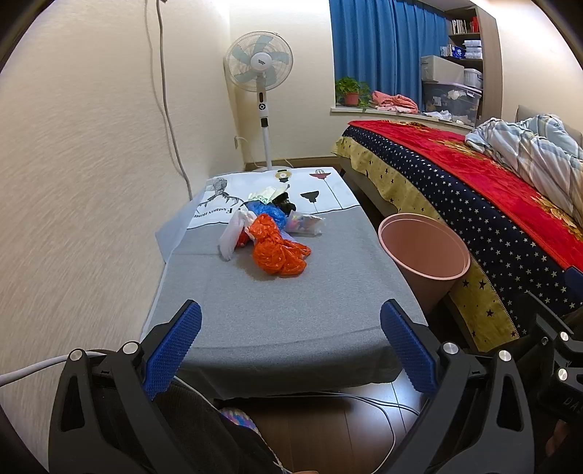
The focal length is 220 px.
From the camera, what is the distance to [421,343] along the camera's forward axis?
68mm

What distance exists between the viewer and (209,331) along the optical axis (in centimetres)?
31.1

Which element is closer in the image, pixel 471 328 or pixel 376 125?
pixel 471 328

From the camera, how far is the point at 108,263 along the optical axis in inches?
9.77

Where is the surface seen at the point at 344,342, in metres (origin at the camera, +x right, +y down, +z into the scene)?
(0.074, 0.148, 0.289)

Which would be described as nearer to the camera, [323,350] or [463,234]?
[323,350]

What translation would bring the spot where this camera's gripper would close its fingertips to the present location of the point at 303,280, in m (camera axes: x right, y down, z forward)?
(0.020, 0.040, 0.263)

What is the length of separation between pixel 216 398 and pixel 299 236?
38.6 centimetres

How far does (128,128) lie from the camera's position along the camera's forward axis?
290mm

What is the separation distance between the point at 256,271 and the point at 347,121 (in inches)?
66.66

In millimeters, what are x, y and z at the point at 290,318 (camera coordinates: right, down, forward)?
(-3, 123, 330)

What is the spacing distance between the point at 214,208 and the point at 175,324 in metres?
0.598

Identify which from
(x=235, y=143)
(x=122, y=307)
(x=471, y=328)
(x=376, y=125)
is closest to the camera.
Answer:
(x=122, y=307)

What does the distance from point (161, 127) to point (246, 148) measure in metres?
1.355

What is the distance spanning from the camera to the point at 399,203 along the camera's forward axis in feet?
2.477

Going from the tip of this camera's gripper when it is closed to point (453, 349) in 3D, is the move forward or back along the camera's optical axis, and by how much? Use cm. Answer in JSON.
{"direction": "back", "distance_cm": 7.1}

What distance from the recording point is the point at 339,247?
0.460 m

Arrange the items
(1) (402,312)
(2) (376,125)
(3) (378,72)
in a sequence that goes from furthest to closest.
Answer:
(3) (378,72), (2) (376,125), (1) (402,312)

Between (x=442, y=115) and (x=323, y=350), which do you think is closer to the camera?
(x=323, y=350)

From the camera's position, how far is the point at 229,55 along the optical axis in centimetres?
99.0

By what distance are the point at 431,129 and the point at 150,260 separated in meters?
1.540

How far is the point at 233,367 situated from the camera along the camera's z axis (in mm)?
273

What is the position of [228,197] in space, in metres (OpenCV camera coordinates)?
(-0.203, -0.131, 0.687)

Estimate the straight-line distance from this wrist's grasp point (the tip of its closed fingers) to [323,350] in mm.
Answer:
199

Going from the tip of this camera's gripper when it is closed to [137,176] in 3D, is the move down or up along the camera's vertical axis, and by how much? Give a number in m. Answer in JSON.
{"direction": "up", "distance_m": 0.151}

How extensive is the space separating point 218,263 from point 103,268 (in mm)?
236

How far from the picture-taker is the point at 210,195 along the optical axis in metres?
0.713
